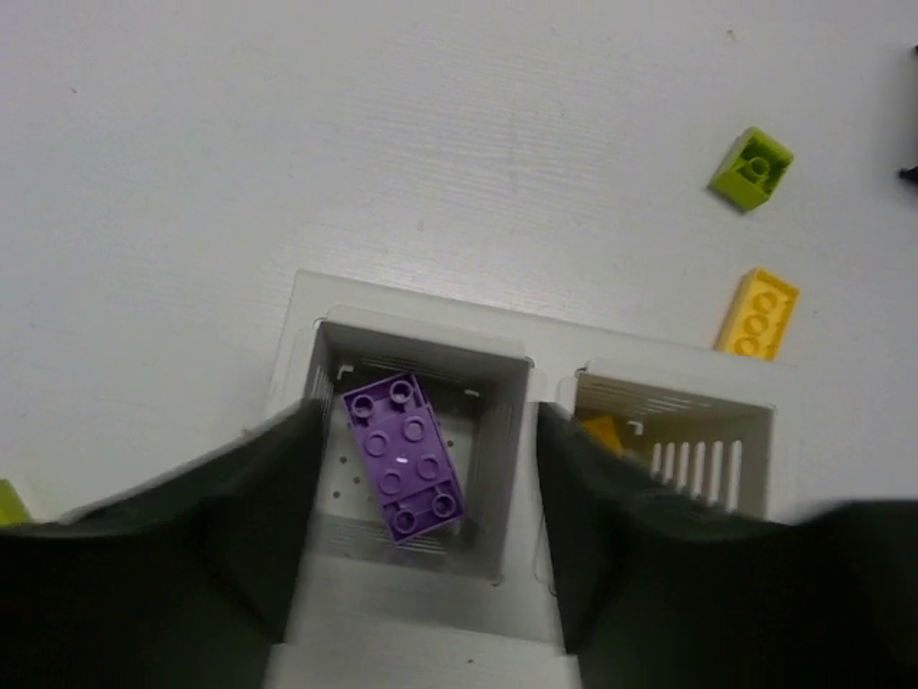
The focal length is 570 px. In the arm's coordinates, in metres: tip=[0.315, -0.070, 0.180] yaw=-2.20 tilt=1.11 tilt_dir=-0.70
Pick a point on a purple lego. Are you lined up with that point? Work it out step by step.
Purple lego: pixel (393, 422)
Spot straight below the gripper: (406, 434)
Gap right in the picture ≈ -0.005 m
Gap up in the picture ≈ 0.005 m
Picture right, in the arm's axes = (cos(yaw), sin(yaw)) = (cos(-2.20), sin(-2.20)) = (-0.589, -0.808)
Picture up, in the arm's axes = (-sin(yaw), cos(yaw)) = (0.808, -0.589)
Move = gap right × picture right + gap up × picture up = -0.005 × (-0.589, -0.808) + 0.005 × (0.808, -0.589) = (0.007, 0.001) m
Target = tip + move = (0.315, -0.070) + (0.007, 0.001) = (0.322, -0.069) m
Length of the move = √(0.007² + 0.001²) = 0.007 m
Lined up (within 0.02 m)? 0.007 < 0.02, so yes
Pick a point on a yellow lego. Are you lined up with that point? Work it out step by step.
Yellow lego: pixel (763, 305)
Spot straight below the gripper: (406, 434)
Gap right in the picture ≈ 0.221 m
Gap up in the picture ≈ 0.087 m
Picture right, in the arm's axes = (cos(yaw), sin(yaw)) = (cos(-2.20), sin(-2.20)) = (-0.589, -0.808)
Picture up, in the arm's axes = (-sin(yaw), cos(yaw)) = (0.808, -0.589)
Move = gap right × picture right + gap up × picture up = 0.221 × (-0.589, -0.808) + 0.087 × (0.808, -0.589) = (-0.060, -0.230) m
Target = tip + move = (0.315, -0.070) + (-0.060, -0.230) = (0.255, -0.300) m
Length of the move = √((-0.060)² + (-0.230)²) = 0.238 m
Lined up (within 0.02 m)? 0.238 ≥ 0.02, so no
